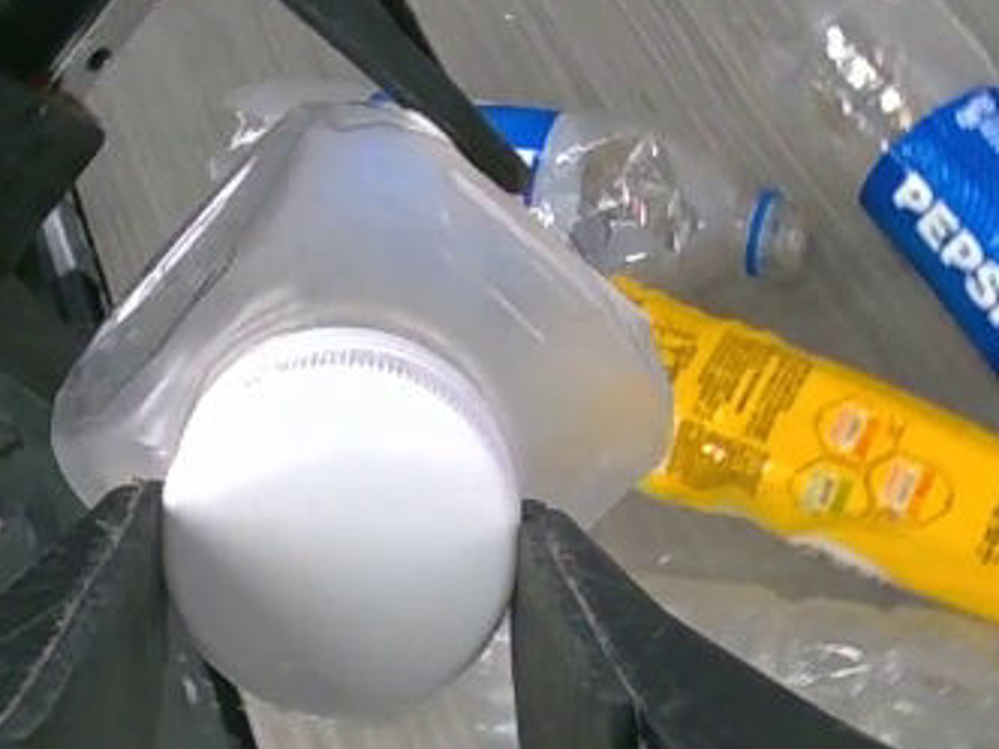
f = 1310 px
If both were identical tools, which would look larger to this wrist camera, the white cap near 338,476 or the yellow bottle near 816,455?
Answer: The white cap
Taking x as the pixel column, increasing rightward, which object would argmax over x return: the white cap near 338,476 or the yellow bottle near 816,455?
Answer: The yellow bottle
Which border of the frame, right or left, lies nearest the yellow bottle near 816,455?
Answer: Right
